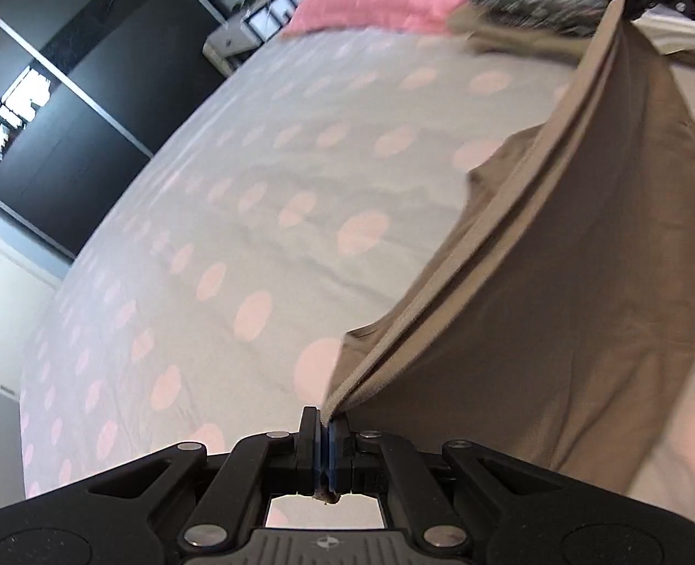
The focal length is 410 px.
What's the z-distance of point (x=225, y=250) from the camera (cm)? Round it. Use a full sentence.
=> In camera coordinates, point (x=225, y=250) has a depth of 63 cm.
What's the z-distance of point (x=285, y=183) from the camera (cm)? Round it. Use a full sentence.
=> In camera coordinates, point (x=285, y=183) has a depth of 65 cm.
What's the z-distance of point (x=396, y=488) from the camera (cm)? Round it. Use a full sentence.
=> In camera coordinates, point (x=396, y=488) has a depth of 7 cm.
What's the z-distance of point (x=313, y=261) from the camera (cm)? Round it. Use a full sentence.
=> In camera coordinates, point (x=313, y=261) has a depth of 50 cm.
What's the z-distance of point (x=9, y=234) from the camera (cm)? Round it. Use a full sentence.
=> In camera coordinates, point (x=9, y=234) has a depth of 167 cm.
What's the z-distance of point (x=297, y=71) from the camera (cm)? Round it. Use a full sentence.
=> In camera coordinates, point (x=297, y=71) has a depth of 99 cm.
